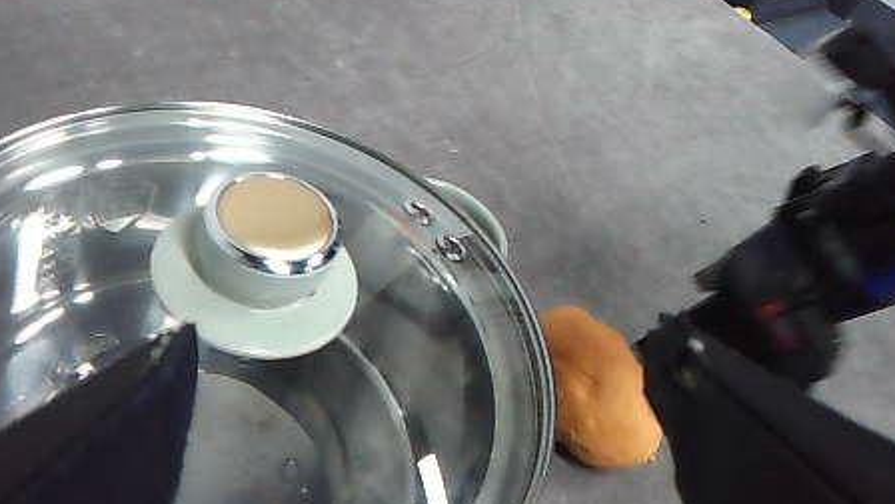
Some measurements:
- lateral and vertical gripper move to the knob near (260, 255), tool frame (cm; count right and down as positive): -5.1, 5.5
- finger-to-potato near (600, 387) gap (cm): 37.3
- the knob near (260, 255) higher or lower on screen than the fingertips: higher
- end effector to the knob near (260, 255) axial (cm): 14.2
